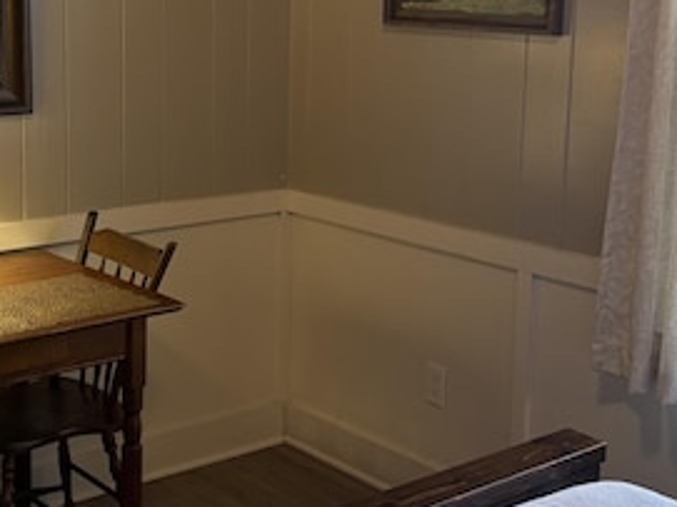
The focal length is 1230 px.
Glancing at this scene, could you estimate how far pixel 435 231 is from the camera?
3.35 metres

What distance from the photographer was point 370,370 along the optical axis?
144 inches

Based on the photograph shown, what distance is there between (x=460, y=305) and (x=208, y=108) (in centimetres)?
91

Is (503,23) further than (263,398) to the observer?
No

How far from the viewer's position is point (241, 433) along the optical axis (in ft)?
12.5

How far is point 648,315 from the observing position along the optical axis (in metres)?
2.75

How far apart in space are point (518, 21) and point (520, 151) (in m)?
0.32

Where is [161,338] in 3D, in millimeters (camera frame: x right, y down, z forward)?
(-515, 246, 3563)

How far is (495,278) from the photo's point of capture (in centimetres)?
323

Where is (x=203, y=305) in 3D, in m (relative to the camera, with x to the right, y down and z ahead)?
(-0.40, 0.15, 3.65)

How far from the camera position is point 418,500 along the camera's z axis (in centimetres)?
205

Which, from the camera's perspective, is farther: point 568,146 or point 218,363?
point 218,363

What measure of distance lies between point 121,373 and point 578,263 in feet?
3.66

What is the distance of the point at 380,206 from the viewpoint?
351cm

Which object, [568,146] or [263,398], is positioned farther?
[263,398]

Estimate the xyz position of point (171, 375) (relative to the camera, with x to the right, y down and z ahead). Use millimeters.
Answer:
(-491, 358, 3609)

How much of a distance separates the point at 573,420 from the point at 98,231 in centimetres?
127

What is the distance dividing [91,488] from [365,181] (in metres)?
1.16

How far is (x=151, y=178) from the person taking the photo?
3.43 metres

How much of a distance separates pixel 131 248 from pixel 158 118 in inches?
22.2

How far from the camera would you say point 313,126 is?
3.69 m
